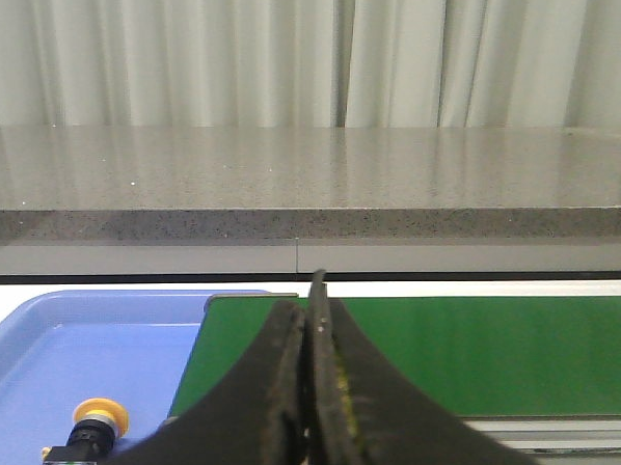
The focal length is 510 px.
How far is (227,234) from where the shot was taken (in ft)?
1.969

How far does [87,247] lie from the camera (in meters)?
0.604

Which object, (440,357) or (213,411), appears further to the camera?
(440,357)

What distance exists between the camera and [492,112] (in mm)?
1176

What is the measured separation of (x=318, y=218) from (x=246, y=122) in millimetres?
641

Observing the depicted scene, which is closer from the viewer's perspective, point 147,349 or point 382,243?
point 147,349

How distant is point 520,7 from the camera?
1101 millimetres

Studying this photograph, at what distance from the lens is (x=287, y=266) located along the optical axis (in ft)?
2.050

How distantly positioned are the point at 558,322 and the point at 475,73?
866 millimetres

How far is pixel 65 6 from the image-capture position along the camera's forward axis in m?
1.053

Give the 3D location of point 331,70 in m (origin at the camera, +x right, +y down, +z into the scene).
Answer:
(0.047, -0.362, 1.125)

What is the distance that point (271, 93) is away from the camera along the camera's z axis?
114.6cm

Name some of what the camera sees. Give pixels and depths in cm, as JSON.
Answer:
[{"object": "blue tray", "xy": [35, 343], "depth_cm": 48.7}, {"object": "green conveyor belt", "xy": [471, 352], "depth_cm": 36.6}]

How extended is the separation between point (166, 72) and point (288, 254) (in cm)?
69.5

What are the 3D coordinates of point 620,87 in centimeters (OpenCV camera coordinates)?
(71.4, -33.4, 117.8)

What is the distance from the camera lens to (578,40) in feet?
3.646

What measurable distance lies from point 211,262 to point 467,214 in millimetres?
310

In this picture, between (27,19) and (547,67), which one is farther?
(547,67)
